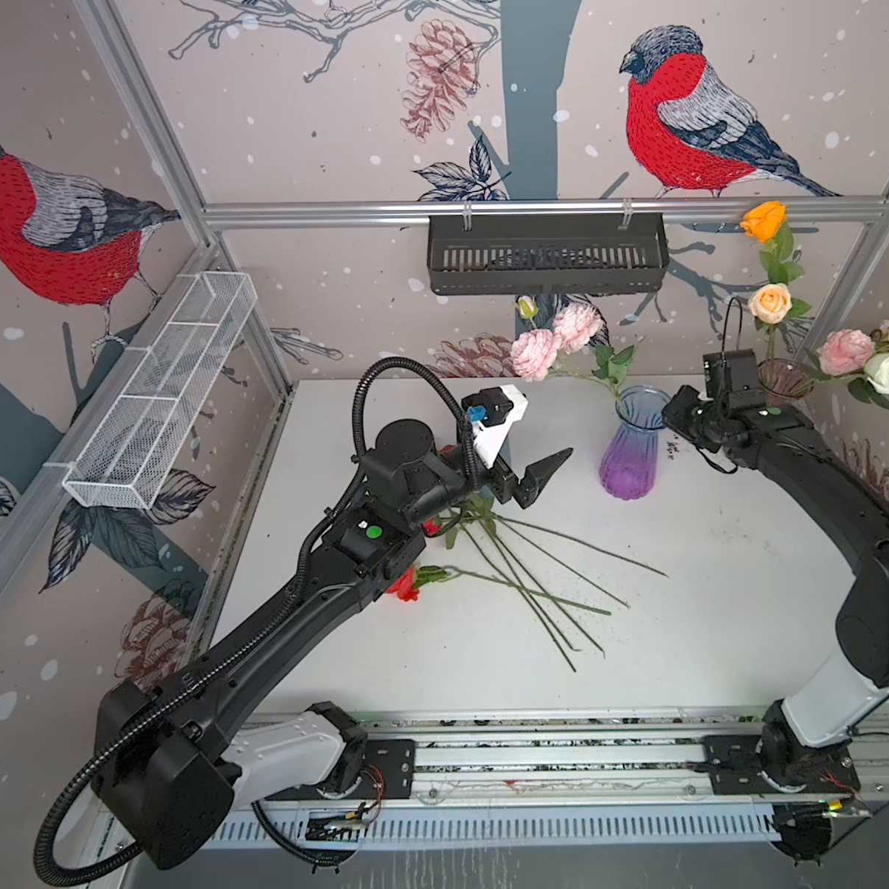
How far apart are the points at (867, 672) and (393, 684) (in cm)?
63.0
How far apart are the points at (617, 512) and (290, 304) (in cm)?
80.6
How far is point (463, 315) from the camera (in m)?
1.18
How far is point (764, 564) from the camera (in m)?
0.94
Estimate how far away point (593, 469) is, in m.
1.09
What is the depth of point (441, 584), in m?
0.93
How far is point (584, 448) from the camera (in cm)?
111.1
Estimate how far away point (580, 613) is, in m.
0.89
